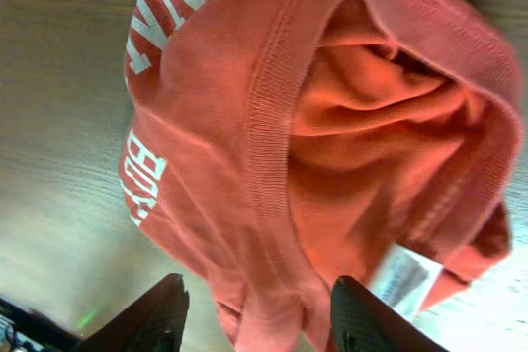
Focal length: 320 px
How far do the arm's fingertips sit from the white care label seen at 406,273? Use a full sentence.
The white care label seen at 406,273 lies roughly 94mm from the fingertips.
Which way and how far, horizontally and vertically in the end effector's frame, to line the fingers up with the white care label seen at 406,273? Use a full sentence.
Aligning the claw with the white care label seen at 406,273 in the tool frame takes 71mm to the right and 37mm down.
